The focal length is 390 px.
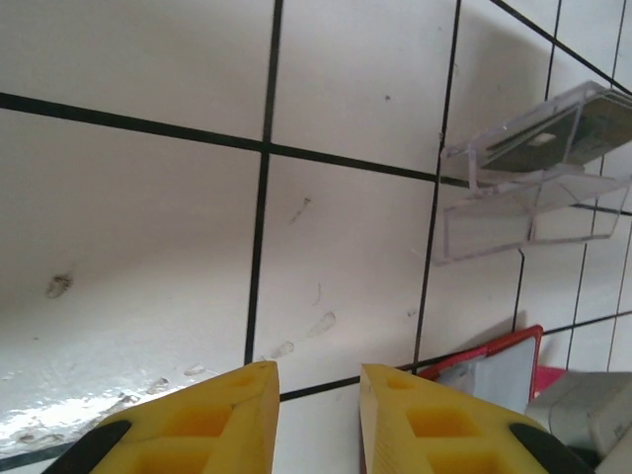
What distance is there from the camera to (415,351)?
208 millimetres

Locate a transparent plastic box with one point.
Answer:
(533, 197)

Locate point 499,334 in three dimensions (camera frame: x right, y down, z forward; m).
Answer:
(0.122, 0.063, 0.256)

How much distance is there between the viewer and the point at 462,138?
20.9 cm

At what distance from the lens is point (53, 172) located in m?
0.11

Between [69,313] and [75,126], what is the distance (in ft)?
0.18

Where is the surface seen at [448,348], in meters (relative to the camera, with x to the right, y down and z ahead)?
(0.078, 0.063, 0.225)

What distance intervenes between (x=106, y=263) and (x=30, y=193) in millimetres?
27

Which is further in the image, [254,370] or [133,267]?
[133,267]

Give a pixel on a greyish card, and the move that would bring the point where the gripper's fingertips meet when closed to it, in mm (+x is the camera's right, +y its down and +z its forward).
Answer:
[553,138], offset (106, -79, 80)

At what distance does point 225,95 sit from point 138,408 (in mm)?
102

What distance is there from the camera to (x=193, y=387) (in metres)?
0.08

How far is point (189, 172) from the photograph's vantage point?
0.422 feet

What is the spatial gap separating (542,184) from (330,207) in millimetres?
94

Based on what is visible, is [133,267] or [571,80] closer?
[133,267]

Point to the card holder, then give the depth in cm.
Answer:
(494, 370), 24.5 cm

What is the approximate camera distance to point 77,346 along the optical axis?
116 mm

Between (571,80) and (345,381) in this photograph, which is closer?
(345,381)

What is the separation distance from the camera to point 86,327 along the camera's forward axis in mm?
117

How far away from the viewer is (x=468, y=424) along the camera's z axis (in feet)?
0.21
